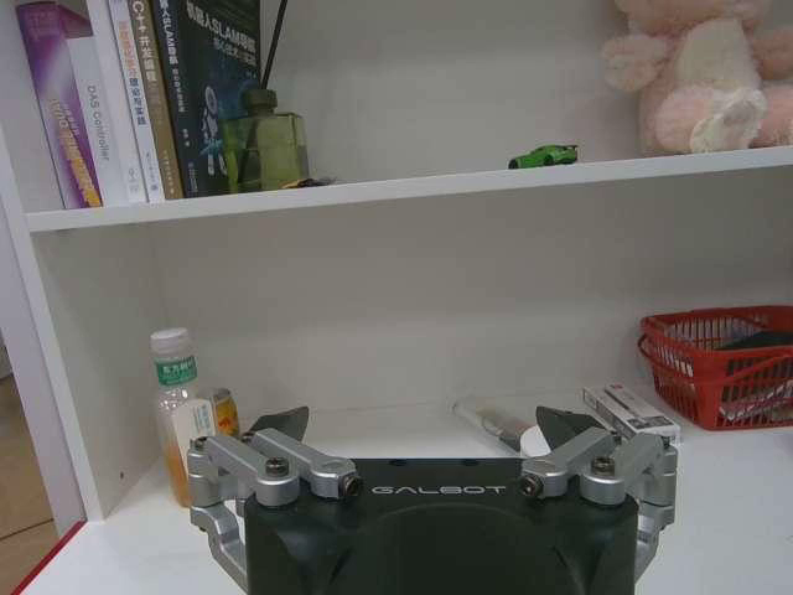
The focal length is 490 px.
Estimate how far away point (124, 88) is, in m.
0.50
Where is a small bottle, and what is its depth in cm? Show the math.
Pixel: (186, 415)
Edge pixels: (156, 419), (213, 414)
Span in the image = sqrt((213 - 156)^2 + (419 - 414)^2) = 57 px
Physical span ≈ 6.0 cm
Depth = focal length * physical span / span in the image = 490 * 6.0 / 57 = 51.6 cm
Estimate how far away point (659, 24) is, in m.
0.58
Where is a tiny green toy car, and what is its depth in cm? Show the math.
Pixel: (547, 155)
Edge pixels: (514, 159), (576, 153)
Span in the image = sqrt((576 - 514)^2 + (159 - 153)^2) = 62 px
Physical span ≈ 7.2 cm
Depth = focal length * physical span / span in the image = 490 * 7.2 / 62 = 56.9 cm
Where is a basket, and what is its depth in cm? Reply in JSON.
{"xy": [739, 389], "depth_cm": 59.7}
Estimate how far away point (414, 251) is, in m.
0.72
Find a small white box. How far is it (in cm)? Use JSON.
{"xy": [632, 415], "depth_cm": 63.4}
